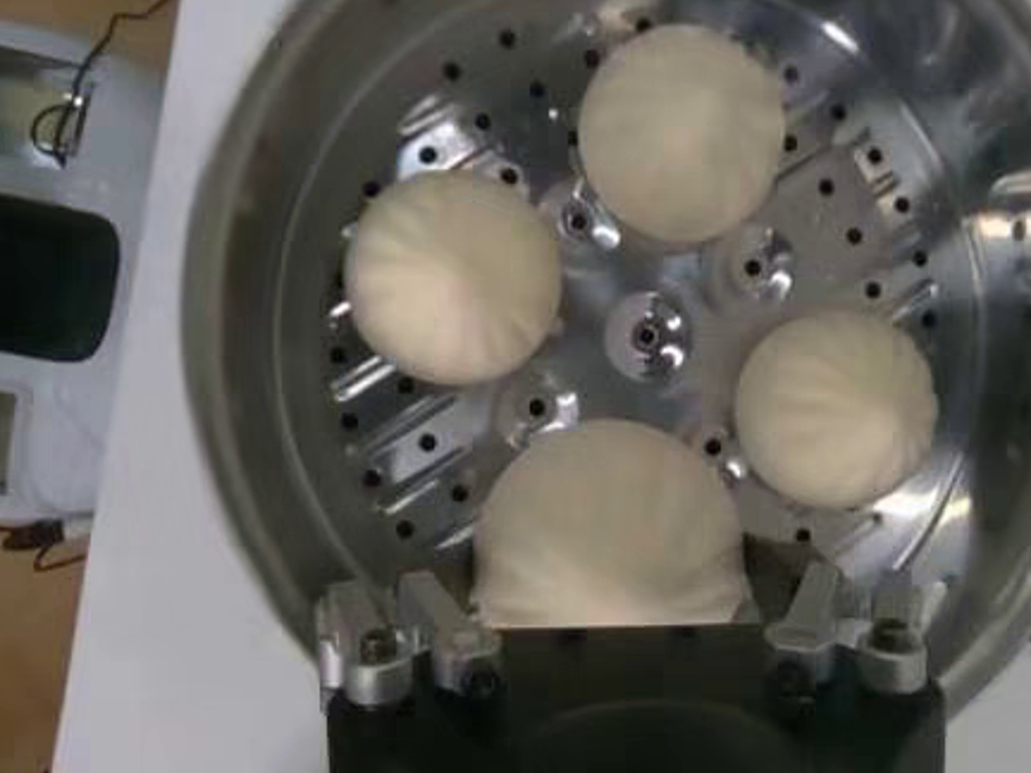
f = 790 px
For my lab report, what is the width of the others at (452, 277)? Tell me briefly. Probably around 7.3 centimetres.
